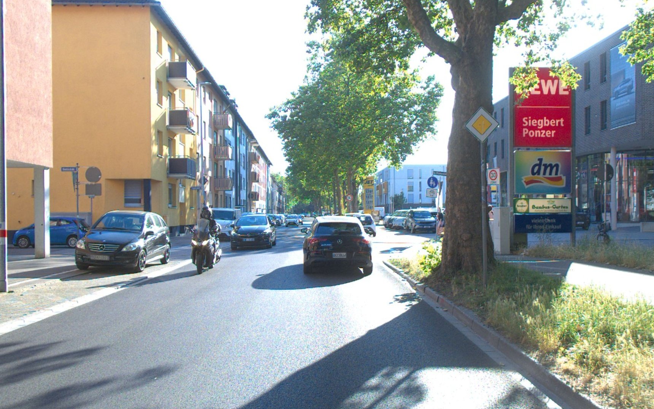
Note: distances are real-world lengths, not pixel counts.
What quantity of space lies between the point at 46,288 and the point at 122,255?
322 cm

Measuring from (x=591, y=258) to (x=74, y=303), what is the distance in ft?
41.8

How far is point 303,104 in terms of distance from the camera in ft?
177

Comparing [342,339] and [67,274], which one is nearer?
[342,339]

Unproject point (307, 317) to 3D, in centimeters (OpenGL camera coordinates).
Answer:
(-29, -159, -902)

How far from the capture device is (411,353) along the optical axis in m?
6.71

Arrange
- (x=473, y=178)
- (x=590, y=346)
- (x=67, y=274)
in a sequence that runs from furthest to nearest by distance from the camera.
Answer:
1. (x=67, y=274)
2. (x=473, y=178)
3. (x=590, y=346)

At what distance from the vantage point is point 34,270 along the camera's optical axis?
16933mm

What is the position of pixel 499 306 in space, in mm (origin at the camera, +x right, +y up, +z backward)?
(2246, -1276, -7960)

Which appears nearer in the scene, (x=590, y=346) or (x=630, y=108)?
(x=590, y=346)

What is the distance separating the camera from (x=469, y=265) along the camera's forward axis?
38.8 feet

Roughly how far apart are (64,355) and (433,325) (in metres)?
4.73

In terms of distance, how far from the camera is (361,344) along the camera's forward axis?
23.7ft

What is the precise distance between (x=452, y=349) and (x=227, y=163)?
6034 cm

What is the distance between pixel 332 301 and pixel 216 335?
11.0ft

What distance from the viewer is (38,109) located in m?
20.2

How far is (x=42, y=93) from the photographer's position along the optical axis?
20.6 m

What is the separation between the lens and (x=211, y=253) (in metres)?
17.2

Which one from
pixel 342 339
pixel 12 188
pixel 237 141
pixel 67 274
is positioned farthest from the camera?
pixel 237 141

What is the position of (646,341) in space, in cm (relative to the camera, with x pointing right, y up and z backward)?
(305, -124, -578)

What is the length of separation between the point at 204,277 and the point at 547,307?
32.2 feet

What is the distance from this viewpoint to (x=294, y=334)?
25.8ft

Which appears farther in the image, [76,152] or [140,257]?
[76,152]
